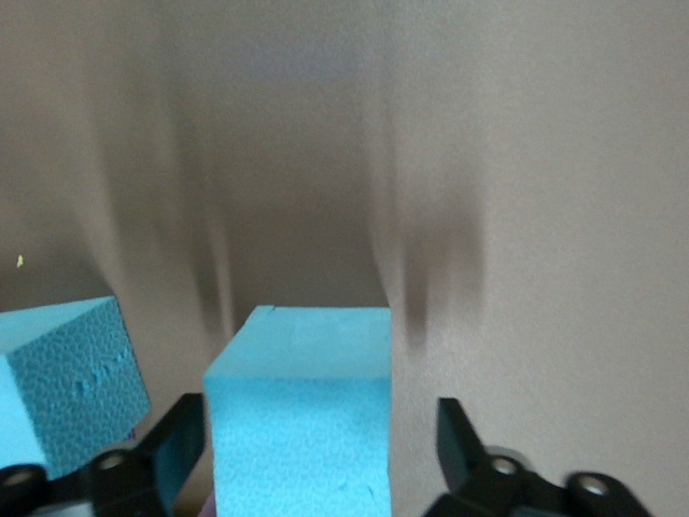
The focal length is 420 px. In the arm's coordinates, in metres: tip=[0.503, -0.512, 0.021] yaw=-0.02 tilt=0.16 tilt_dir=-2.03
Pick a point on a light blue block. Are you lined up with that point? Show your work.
Light blue block: pixel (297, 388)
Spot straight below the gripper: (321, 420)
Offset right in the image ≈ -0.001 m
Offset up in the image ≈ 0.036 m
Image right, in the arm's axes = (cos(yaw), sin(yaw)) = (cos(-0.02), sin(-0.02)) = (1.000, -0.020)
Image up, in the arm's axes = (-sin(yaw), cos(yaw)) = (0.020, 1.000)
Move = offset right × image right + offset up × image up = -0.001 × (1.000, -0.020) + 0.036 × (0.020, 1.000) = (0.000, 0.036) m
Goal = tip + move = (0.503, -0.512) + (0.000, 0.036) = (0.503, -0.476) m
Distance to move = √(0.000² + 0.036²) = 0.036 m
Lined up (within 0.02 m)? 0.036 ≥ 0.02, so no
